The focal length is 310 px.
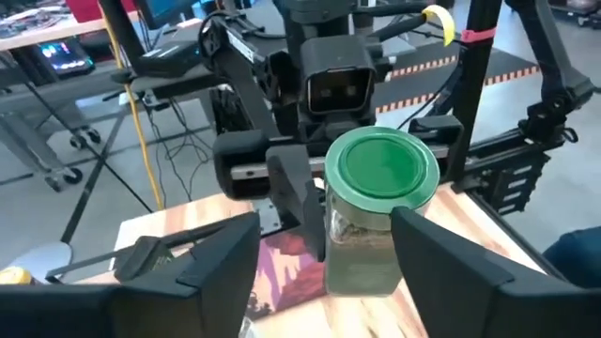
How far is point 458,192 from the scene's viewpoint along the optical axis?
646 mm

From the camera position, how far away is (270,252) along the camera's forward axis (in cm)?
59.1

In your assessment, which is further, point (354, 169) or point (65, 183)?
point (65, 183)

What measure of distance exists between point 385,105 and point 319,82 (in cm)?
229.5

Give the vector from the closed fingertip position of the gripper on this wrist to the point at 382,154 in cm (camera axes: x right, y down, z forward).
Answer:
(2.1, -2.6, 0.9)

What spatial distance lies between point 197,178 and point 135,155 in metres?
0.79

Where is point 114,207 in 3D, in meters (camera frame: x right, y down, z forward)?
(-1.244, 0.236, 1.989)

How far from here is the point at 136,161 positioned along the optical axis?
2.38 metres

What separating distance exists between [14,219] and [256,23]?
2.55 metres

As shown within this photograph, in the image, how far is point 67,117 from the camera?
6.920ft

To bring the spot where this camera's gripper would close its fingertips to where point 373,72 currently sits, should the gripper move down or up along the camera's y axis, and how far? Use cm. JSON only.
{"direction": "up", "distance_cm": 8.5}

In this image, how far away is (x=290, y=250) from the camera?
1.926ft

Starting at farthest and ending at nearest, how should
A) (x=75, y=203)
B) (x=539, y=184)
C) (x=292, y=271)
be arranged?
(x=75, y=203), (x=539, y=184), (x=292, y=271)

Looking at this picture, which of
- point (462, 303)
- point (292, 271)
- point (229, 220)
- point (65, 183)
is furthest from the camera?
point (65, 183)

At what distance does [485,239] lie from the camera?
55.3 cm

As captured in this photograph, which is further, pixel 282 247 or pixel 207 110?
pixel 207 110

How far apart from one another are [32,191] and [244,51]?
2.74m

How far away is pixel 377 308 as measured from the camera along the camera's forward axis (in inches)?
19.25

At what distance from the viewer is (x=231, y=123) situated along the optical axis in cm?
209.1

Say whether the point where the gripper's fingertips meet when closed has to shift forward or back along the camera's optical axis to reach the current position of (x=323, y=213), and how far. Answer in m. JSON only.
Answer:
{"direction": "forward", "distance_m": 0.083}

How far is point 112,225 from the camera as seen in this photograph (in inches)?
73.52

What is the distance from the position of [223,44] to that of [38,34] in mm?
1747

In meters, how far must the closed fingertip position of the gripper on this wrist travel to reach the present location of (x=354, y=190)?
0.01

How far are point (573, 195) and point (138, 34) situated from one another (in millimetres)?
2010

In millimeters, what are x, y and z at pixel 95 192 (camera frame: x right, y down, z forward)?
(-1473, 148, 2140)

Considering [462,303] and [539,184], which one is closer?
[462,303]

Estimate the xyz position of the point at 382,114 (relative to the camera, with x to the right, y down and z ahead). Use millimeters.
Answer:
(599, -437, 2292)
